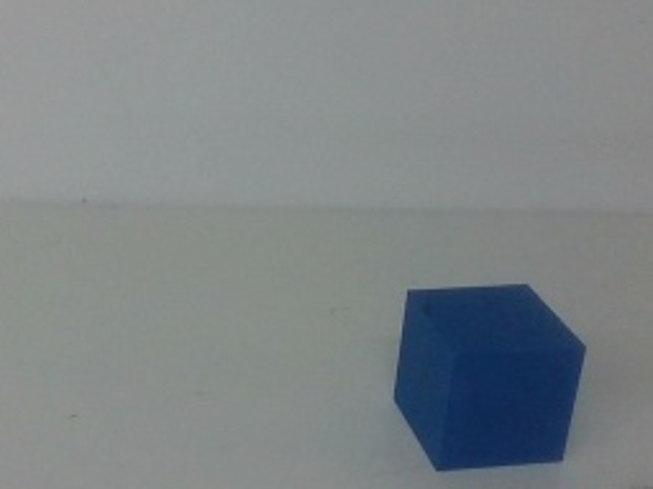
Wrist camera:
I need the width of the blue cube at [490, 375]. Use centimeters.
Roughly 7.2 cm
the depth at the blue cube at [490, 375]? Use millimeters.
Roughly 422 mm
